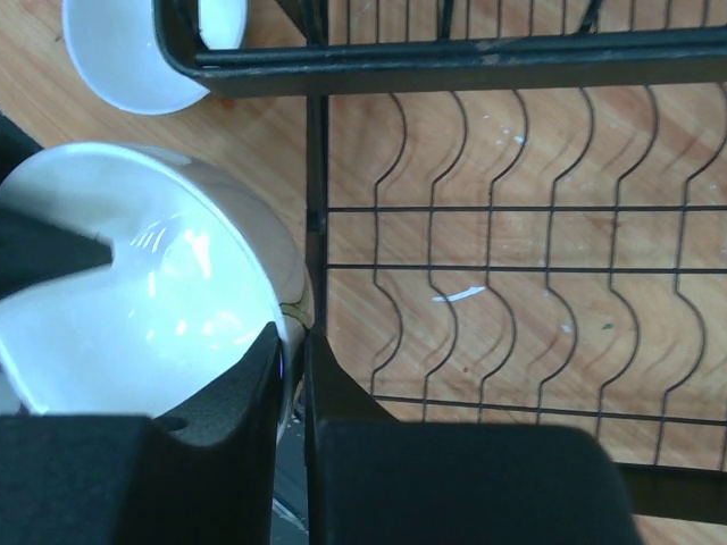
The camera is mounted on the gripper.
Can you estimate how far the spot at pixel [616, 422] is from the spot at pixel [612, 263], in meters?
0.106

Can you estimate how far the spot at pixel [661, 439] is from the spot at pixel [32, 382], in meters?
0.365

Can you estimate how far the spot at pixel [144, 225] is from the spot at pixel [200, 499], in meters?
0.145

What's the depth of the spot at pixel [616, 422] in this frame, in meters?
0.340

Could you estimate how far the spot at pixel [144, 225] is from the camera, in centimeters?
17.2

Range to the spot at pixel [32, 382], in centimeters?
15.9

